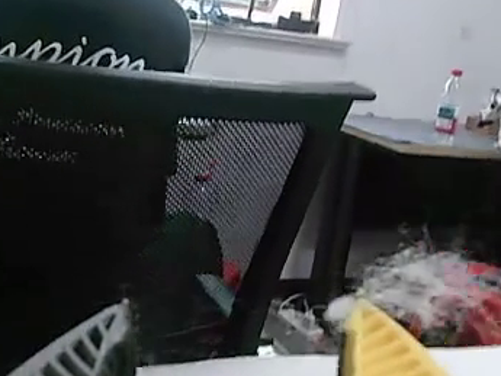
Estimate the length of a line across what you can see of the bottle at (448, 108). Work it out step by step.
Physical span ≈ 17.7 cm
Edges: (444, 132), (455, 70)
Apparent span = sqrt((455 - 444)^2 + (132 - 70)^2) = 63 px
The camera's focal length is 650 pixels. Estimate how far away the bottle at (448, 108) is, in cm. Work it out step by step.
Distance = focal length * physical span / apparent span = 650 * 17.7 / 63 = 182.6 cm
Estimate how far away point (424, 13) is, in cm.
231.2
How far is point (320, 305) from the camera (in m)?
2.23
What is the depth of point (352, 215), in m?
2.16
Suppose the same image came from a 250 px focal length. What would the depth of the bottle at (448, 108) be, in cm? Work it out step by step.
Distance = focal length * physical span / apparent span = 250 * 17.7 / 63 = 70.2 cm
